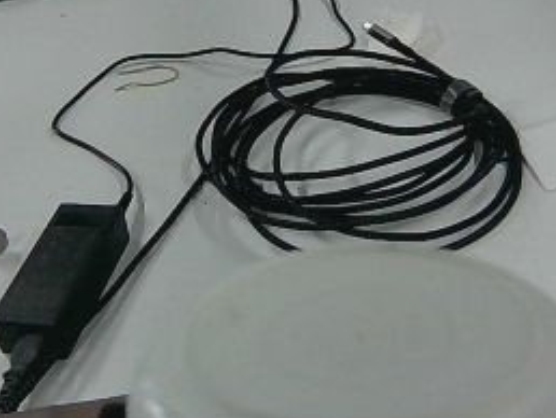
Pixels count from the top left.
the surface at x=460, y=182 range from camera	26 inches
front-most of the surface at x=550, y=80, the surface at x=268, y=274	the surface at x=268, y=274
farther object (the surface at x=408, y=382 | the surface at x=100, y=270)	the surface at x=100, y=270
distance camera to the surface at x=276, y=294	5 inches
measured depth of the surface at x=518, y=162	26 inches
